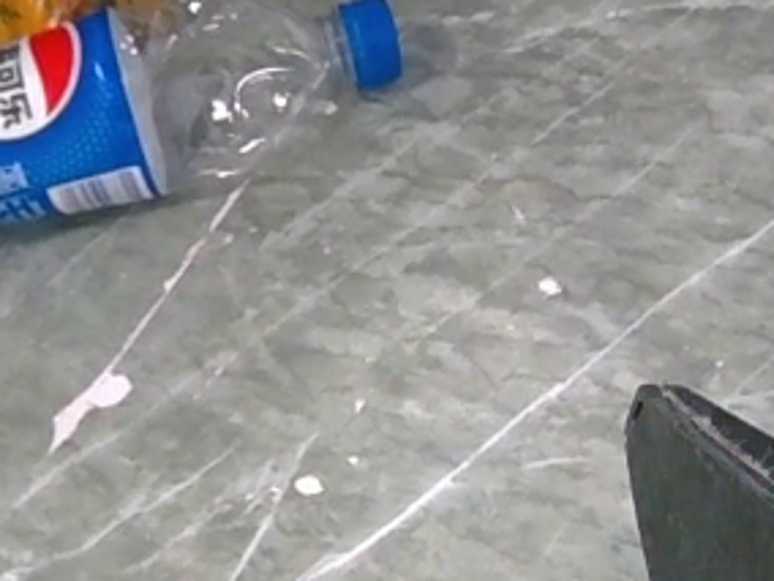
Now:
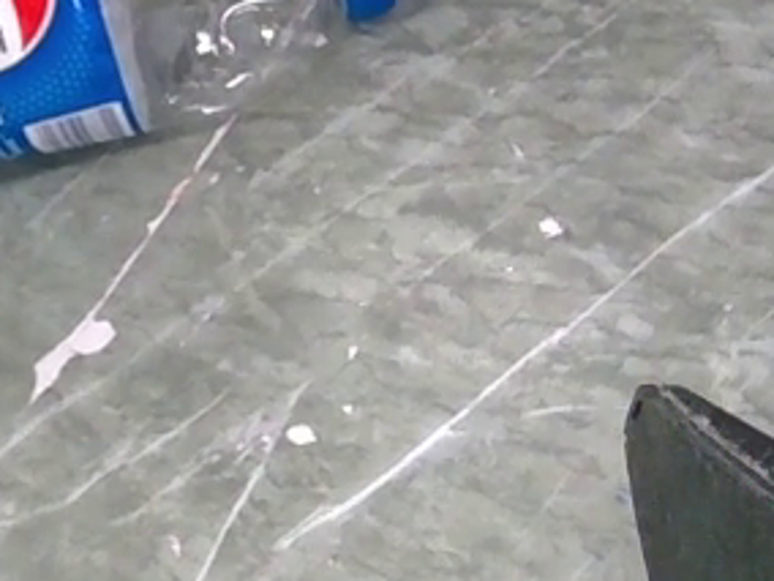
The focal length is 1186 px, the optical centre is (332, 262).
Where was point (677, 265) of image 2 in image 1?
[670, 323]
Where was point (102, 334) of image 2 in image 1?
[118, 388]
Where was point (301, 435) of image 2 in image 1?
[308, 485]
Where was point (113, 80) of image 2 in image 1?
[132, 145]
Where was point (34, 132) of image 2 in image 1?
[56, 194]
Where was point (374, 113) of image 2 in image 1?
[382, 177]
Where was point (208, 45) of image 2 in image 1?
[223, 112]
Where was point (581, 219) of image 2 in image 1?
[579, 279]
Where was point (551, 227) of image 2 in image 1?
[550, 287]
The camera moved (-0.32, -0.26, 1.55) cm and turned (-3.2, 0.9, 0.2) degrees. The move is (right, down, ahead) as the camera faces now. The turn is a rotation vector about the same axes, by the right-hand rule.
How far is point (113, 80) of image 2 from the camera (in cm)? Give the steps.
Match in image 1: (132, 145)
Lens distortion: small
Without the rotation = (132, 145) rotated by (3.2, -0.9, -0.2) degrees = (111, 78)
Disparity in x = 111 − 113 = -2 px, too small to triangulate
Depth by eye ≈ 38.0 cm
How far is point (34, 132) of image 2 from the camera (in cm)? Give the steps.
Match in image 1: (56, 194)
Lens distortion: small
Without the rotation = (56, 194) rotated by (3.2, -0.9, -0.2) degrees = (35, 128)
Disparity in y = 128 − 132 = -4 px, too small to triangulate
Depth by eye ≈ 38.6 cm
